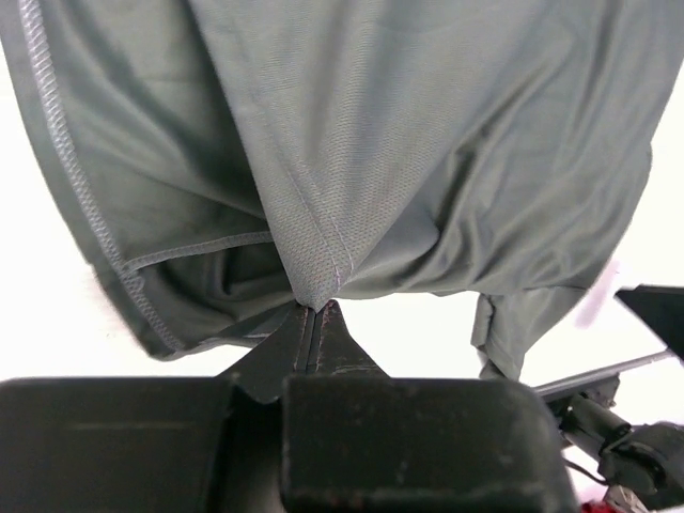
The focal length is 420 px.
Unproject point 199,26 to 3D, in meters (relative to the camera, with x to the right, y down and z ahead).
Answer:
(-0.062, -0.107, 0.190)

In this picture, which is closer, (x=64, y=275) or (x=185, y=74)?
(x=185, y=74)

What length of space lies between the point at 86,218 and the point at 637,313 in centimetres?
42.6

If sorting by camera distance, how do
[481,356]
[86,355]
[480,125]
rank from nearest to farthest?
[86,355] → [480,125] → [481,356]

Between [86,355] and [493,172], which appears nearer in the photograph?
[86,355]

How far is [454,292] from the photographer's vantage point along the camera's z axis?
14.42 inches

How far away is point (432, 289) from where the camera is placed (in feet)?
1.123

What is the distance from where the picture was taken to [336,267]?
0.556 ft

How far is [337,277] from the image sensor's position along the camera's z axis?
16.5cm

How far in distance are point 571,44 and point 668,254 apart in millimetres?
377

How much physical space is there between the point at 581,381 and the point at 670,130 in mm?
321

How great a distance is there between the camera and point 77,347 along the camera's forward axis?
0.243 metres

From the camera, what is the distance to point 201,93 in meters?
0.209

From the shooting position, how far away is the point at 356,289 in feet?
1.005

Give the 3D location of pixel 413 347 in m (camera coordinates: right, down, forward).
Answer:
(0.071, 0.078, 0.377)

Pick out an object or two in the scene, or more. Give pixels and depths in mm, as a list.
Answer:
- shirt [406, 139]: 240 mm

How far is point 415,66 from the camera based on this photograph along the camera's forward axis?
24.5 cm

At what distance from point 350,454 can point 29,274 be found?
24.7 centimetres
